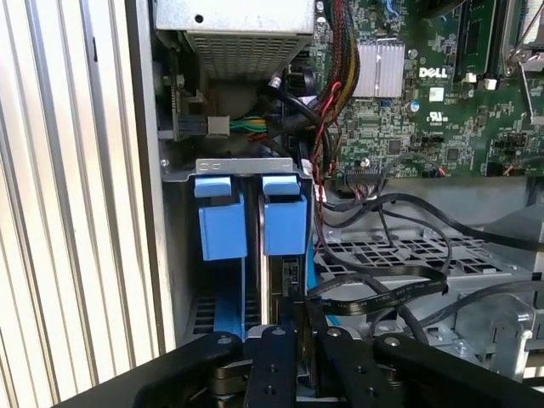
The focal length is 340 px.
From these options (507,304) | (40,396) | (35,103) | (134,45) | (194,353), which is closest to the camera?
(194,353)

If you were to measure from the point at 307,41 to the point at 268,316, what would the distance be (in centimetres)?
13.4

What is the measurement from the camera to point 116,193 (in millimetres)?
298

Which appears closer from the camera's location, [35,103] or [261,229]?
[261,229]

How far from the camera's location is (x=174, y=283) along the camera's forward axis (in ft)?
0.56

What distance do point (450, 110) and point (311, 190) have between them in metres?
0.21

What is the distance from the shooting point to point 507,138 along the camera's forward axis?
0.32m

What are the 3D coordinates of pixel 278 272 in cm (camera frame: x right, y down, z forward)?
(0.3, 3.2, 16.9)

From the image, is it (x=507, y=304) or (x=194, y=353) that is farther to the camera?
(x=507, y=304)

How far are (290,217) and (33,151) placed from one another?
0.25 m

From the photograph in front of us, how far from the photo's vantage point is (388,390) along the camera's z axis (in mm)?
75

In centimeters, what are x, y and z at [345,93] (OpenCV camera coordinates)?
(5.0, -7.7, 22.6)

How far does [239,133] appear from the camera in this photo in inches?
8.75

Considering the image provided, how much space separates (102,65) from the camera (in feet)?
0.90

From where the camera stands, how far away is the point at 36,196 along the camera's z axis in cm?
28.9

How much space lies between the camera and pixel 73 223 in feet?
0.98

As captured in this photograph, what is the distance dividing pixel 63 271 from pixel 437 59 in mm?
384

